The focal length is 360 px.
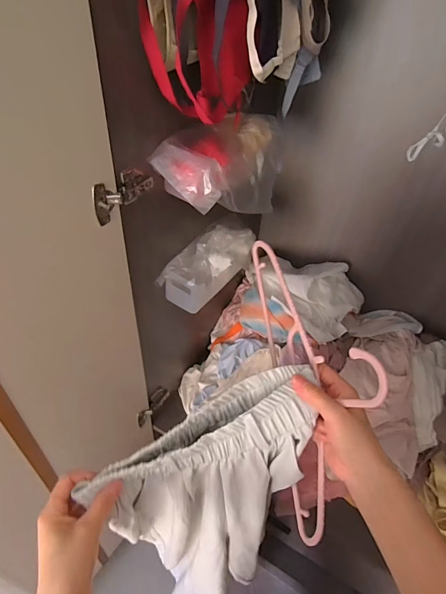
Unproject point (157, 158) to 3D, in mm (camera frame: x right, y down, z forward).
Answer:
(-101, -214, 562)

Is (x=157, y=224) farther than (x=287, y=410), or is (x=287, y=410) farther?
(x=157, y=224)

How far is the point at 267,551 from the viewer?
1.19 m

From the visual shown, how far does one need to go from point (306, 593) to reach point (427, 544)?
104.5 cm

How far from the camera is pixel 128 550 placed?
1.19 meters

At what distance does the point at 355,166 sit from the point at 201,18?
0.60 meters

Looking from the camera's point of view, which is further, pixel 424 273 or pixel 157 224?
pixel 424 273

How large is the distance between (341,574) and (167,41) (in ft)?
4.59

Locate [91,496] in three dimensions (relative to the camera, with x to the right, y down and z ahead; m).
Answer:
(-0.144, 0.219, 0.399)

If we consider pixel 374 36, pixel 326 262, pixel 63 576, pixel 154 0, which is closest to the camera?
pixel 63 576

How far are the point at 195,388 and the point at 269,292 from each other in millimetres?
342

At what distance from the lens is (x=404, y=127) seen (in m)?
0.85

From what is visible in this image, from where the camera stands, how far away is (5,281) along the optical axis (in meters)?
0.46

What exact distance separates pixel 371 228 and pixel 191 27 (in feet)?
2.40

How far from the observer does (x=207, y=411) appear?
0.43m

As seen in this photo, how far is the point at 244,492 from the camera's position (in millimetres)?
486

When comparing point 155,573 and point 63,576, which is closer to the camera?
point 63,576

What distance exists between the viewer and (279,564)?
1168mm

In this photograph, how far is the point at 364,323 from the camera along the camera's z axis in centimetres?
107.2

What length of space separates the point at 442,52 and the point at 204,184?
0.60m

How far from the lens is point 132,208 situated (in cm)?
56.7

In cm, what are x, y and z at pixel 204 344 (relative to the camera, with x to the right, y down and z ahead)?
(-5.8, 14.6, 111.7)

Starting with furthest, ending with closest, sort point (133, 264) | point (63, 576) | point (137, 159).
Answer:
point (133, 264), point (137, 159), point (63, 576)
